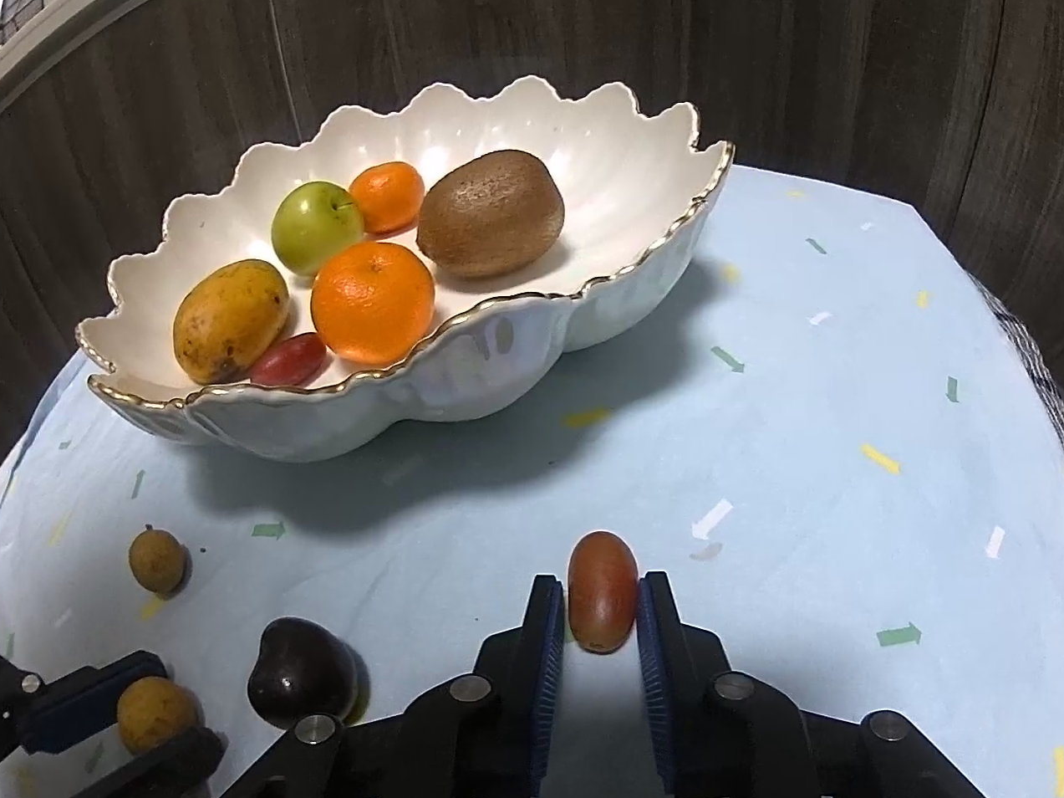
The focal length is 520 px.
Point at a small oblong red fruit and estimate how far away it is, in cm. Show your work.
Position in the image: (603, 602)
Opposite edges: (596, 654), (608, 531)
Span in pixels = √((608 - 596)² + (654 - 531)²) = 124 px
Real span ≈ 3.0 cm
Distance from the camera = focal length · real span / span in pixels = 520 · 3.0 / 124 = 12.6 cm
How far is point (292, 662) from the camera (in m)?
0.095
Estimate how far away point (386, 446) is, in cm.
16.3
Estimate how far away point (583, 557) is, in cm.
12.3
